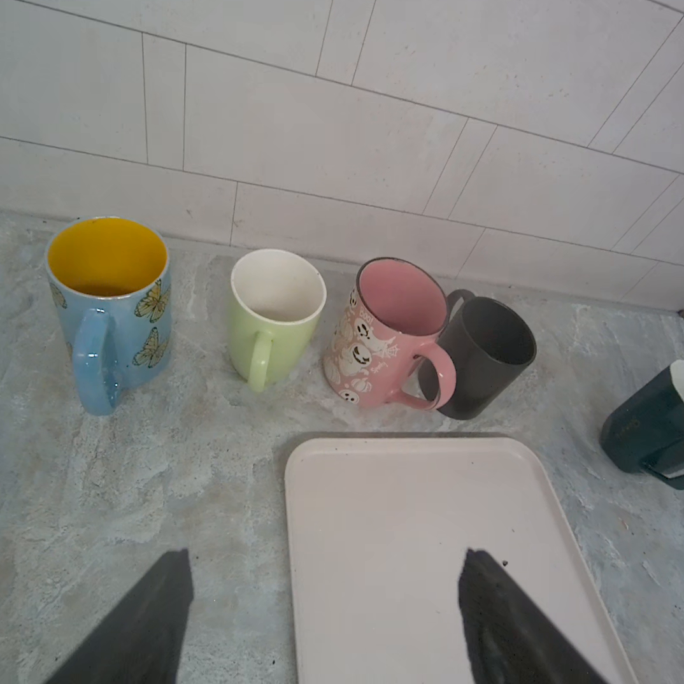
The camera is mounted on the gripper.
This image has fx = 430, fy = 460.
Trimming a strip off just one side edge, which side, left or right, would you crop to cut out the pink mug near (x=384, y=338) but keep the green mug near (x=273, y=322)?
Right
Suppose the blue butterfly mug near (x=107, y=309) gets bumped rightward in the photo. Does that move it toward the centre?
Yes
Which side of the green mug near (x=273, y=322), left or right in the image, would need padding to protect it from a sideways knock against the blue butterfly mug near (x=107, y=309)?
Left
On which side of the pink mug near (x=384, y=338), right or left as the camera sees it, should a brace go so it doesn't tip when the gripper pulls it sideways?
Left
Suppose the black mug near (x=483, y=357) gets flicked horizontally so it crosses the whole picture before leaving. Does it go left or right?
Left
